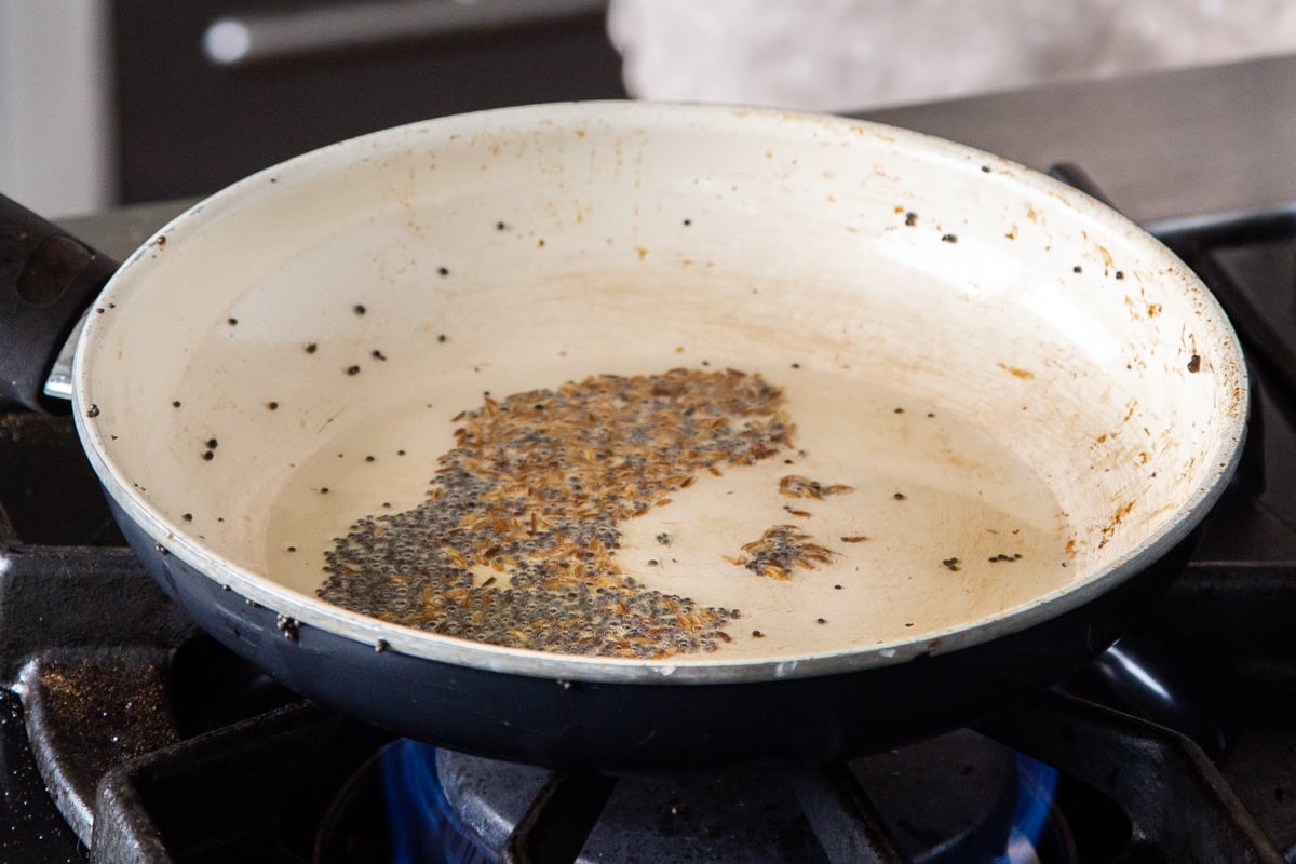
Input: Is it pixel (56,663) or the pan rim that's closer to the camera?
Output: In the depth comparison of pixel (56,663) and the pan rim, the closer one is the pan rim.
Input: Is pixel (1132,369) out past 100 centimeters from the camera? Return a boolean.
Output: False
Input: What is the true 3D distance from pixel (24,719) to the pan rim @ (707,664)? Report lengths in cm.
Output: From pixel (24,719) to the pan rim @ (707,664) it is 18.7 centimeters.
Input: Find the depth of pixel (1070,458). Report lengths in cm.
Output: Pixel (1070,458) sits 57.3 centimeters from the camera.
Input: What's the spatial distance between pixel (1070,458) and pixel (1132,369)? Report lengths in cm.
Output: The Euclidean distance from pixel (1070,458) to pixel (1132,369) measures 2.9 centimeters.
Input: distance from camera to pixel (24,719)? Report lengths in cm.
Output: Pixel (24,719) lies at roughly 49.8 centimeters from the camera.
